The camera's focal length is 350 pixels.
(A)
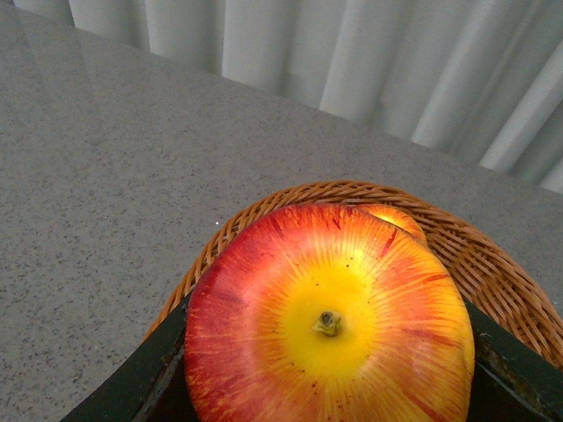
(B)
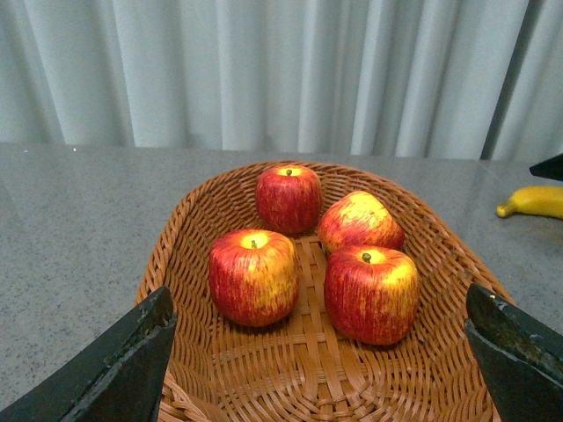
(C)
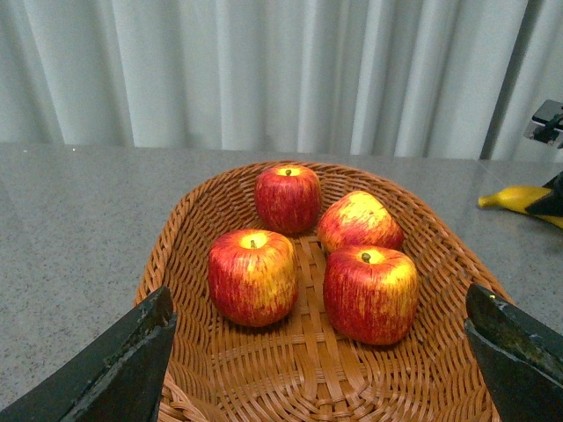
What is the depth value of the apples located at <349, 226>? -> 29.2 centimeters
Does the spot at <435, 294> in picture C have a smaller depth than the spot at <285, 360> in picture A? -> No
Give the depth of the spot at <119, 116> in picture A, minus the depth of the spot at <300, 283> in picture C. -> 12.2 centimeters
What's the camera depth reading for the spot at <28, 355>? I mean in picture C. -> 25.7 centimeters
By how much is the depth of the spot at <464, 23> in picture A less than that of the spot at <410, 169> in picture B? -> 20.0 centimeters
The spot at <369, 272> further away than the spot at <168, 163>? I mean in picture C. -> No
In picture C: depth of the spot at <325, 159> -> 64.0 centimeters
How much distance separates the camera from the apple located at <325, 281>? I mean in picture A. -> 7.1 centimeters
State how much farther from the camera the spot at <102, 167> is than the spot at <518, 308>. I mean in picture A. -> 12.8 centimeters
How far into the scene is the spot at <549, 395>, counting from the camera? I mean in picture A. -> 6.2 centimeters
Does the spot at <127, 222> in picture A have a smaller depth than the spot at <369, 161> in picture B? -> Yes
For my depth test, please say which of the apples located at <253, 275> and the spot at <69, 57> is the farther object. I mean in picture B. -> The spot at <69, 57>
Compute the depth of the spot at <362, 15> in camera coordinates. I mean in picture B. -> 56.6 centimeters
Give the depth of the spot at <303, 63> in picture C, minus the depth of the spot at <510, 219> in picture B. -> 13.3 centimeters
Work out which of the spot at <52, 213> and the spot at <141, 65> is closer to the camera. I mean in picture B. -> The spot at <52, 213>
